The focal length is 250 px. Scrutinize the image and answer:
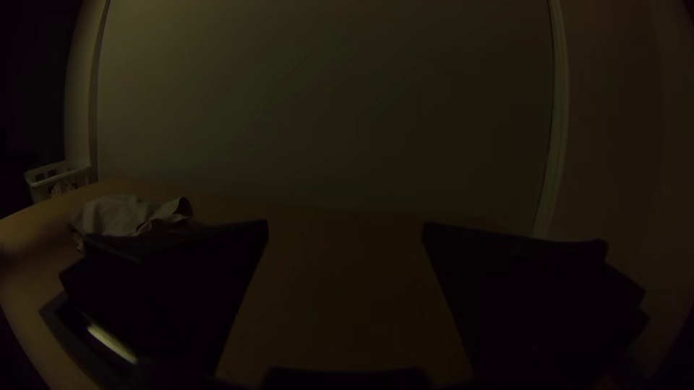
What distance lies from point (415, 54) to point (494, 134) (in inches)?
10.81

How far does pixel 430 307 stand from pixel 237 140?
569mm

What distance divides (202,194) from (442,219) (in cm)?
60.5

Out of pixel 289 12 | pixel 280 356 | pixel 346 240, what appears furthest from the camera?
pixel 289 12

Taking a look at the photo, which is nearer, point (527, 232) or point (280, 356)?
point (280, 356)

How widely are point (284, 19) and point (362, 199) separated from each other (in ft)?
1.601

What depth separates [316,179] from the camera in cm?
60.0

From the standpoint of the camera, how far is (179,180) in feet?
2.131

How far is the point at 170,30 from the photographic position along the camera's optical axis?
0.547m

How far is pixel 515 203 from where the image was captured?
0.562 meters

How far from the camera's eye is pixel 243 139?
23.55 inches

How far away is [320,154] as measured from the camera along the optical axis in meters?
0.586

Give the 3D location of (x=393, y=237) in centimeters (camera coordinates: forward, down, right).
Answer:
(43.1, 13.3, 8.7)

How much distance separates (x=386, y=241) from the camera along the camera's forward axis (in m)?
0.419

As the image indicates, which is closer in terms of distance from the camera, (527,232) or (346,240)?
(346,240)

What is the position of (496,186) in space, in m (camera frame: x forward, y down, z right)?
(0.559, 0.057, 0.390)

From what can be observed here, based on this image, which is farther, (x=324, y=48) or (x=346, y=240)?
(x=324, y=48)

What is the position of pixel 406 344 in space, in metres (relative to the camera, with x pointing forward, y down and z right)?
(0.194, 0.179, 0.060)

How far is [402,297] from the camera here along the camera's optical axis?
26.8 cm

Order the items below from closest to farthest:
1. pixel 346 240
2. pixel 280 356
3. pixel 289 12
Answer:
pixel 280 356 → pixel 346 240 → pixel 289 12

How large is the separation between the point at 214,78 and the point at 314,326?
0.622 m

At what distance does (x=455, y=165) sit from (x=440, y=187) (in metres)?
0.066

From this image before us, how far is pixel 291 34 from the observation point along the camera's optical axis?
529mm
